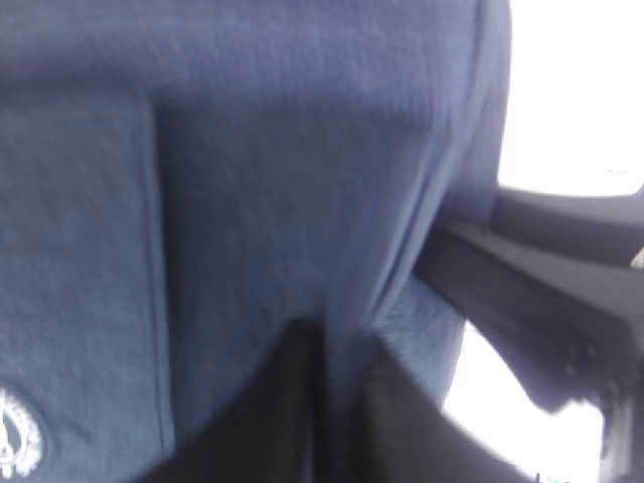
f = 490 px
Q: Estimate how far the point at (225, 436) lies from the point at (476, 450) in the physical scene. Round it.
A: 4 cm
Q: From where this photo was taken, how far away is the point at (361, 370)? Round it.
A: 9 cm
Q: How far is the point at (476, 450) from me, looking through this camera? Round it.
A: 7 cm
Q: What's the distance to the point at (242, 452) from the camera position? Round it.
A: 7 cm
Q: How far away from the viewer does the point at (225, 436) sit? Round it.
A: 7 cm
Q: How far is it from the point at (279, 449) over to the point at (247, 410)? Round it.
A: 1 cm
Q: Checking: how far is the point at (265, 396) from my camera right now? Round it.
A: 8 cm
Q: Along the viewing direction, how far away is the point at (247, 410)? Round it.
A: 8 cm
